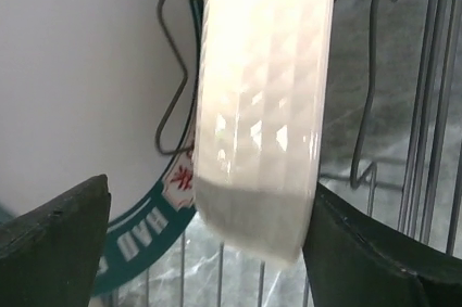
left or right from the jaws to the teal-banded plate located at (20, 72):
Left
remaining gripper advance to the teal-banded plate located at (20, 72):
3.8 centimetres
